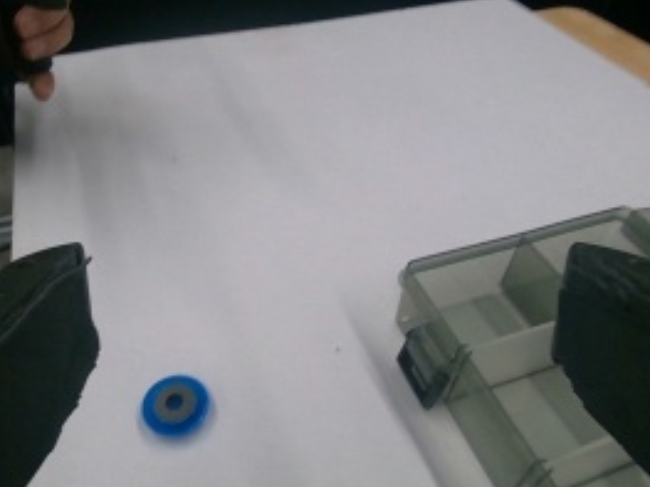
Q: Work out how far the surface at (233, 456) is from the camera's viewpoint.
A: From the viewpoint of this photo, the surface at (233, 456) is 22.1 cm away.
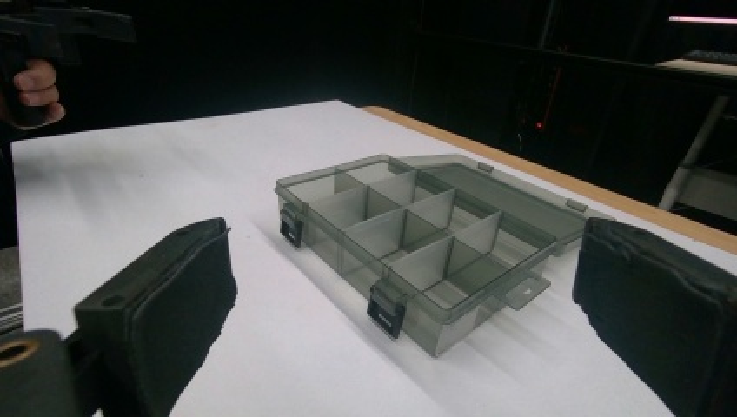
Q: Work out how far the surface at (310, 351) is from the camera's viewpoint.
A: From the viewpoint of this photo, the surface at (310, 351) is 22.7 cm away.
